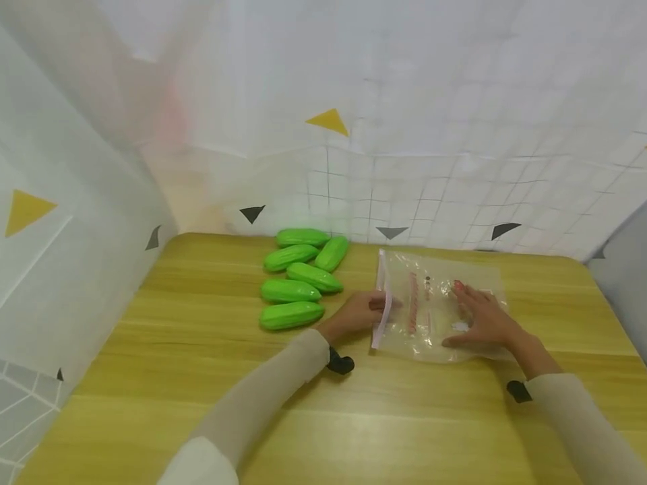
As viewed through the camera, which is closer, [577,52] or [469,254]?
[577,52]

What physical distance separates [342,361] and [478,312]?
27.8 centimetres

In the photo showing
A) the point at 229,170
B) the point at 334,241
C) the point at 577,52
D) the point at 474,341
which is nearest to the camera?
the point at 577,52

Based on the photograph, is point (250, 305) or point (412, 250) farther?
point (412, 250)

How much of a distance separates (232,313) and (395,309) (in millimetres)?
323

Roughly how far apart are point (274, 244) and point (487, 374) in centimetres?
54.3

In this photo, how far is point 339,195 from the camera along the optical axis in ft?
2.179

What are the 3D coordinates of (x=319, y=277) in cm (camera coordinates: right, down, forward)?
(-0.8, 7.9, 66.1)

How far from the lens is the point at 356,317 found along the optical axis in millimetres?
579

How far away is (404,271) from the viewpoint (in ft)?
2.254

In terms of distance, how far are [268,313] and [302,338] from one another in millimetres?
135

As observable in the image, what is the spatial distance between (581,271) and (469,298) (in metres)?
0.340

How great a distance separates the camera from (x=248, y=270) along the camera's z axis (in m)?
0.730

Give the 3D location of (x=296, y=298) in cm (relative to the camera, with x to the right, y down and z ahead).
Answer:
(-5.1, 12.0, 62.2)

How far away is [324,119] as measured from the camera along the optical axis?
52.5 centimetres

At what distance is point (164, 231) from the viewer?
2.476ft

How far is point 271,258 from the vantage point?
0.702 m

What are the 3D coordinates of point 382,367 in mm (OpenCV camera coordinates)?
(107, 248, 567)

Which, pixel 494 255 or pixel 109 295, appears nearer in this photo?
pixel 109 295

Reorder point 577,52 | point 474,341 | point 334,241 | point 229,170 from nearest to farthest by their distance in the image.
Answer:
point 577,52 < point 474,341 < point 229,170 < point 334,241

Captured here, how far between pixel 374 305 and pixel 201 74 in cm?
48.7

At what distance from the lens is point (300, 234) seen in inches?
30.09

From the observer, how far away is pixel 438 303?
65.4 cm
